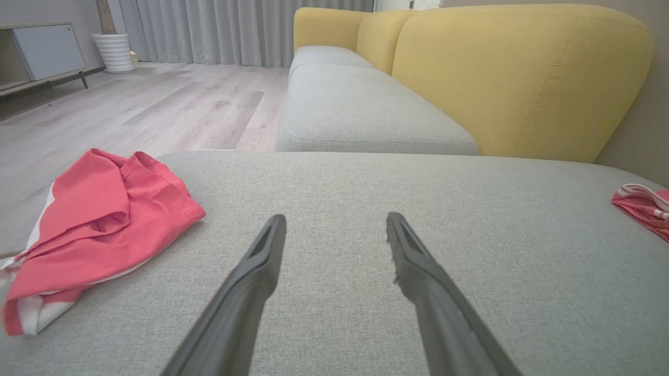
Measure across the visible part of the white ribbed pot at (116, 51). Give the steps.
Physical size ≈ 27.4 cm
Edge pixels: (101, 55), (129, 49)
Size in pixels = √((129 − 101)² + (55 − 49)²) = 29 px
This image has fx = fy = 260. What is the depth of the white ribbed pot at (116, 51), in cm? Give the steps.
Distance from the camera = focal length × physical size ÷ size in pixels = 260 × 27.4 ÷ 29 = 245.7 cm
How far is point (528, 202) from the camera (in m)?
0.36
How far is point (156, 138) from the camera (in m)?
1.34
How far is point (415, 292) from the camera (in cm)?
7.9
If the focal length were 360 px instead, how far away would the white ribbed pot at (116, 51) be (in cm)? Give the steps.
Distance from the camera = focal length × physical size ÷ size in pixels = 360 × 27.4 ÷ 29 = 340.1 cm
